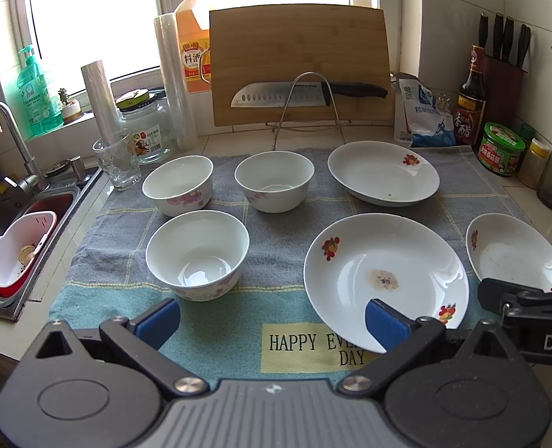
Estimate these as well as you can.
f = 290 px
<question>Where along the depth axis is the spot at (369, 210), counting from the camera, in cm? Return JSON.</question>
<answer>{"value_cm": 39.4}</answer>
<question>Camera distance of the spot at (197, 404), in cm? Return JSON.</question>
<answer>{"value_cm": 5.1}</answer>
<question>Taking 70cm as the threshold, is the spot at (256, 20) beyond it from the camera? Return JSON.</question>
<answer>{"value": false}</answer>
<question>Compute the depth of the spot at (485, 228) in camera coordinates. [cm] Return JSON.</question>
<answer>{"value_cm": 32.3}</answer>
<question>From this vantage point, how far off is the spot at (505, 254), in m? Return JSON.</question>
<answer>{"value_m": 0.305}</answer>
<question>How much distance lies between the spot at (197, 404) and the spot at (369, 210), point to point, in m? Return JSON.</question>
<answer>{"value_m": 0.379}</answer>
